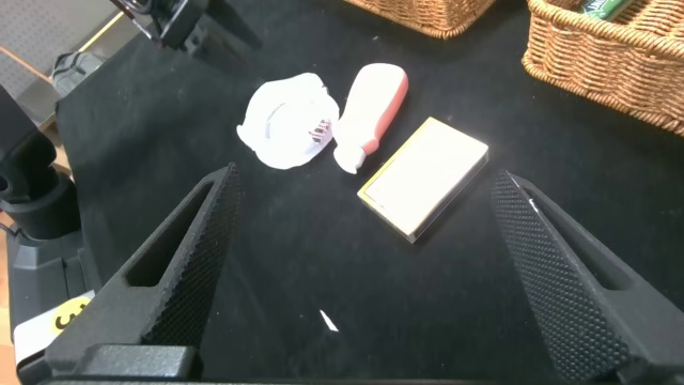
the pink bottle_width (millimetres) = 45
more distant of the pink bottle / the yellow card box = pink bottle
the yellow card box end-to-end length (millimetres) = 95
